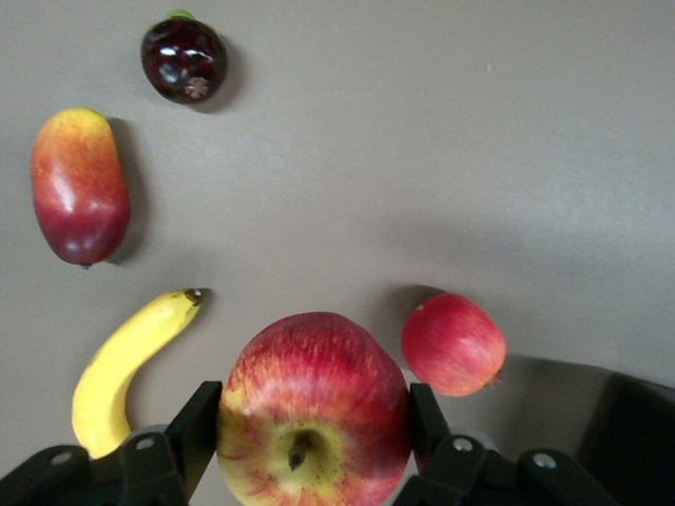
Tell me the width of the glossy dark-maroon fruit in the real world.
A. 60 mm
B. 41 mm
A. 60 mm

Estimate how far the banana located at 101,427 lies from the apple located at 312,413 in the physical scene.
A. 130 mm
B. 321 mm
C. 204 mm
B. 321 mm

Of the glossy dark-maroon fruit and the apple located at 312,413, which has the smaller depth?
A. the apple
B. the glossy dark-maroon fruit
A. the apple

